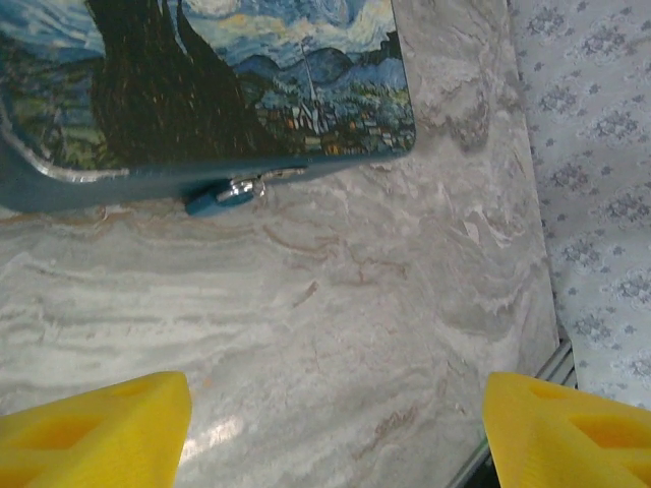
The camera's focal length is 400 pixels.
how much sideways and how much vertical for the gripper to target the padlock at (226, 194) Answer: The move is 47 mm left and 18 mm up.
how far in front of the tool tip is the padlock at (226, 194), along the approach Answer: Close to 93 mm.
